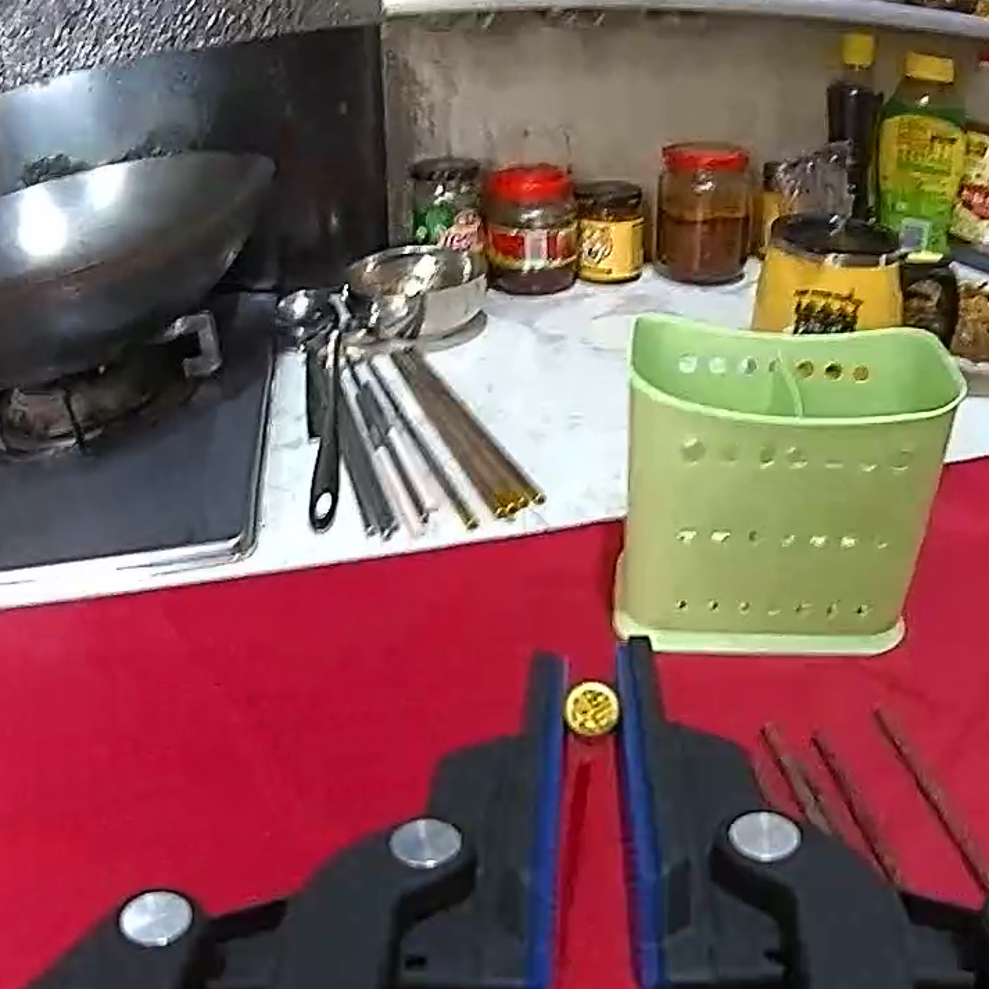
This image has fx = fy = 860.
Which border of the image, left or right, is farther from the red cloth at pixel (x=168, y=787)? Right
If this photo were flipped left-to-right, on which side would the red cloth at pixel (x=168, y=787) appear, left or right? Right
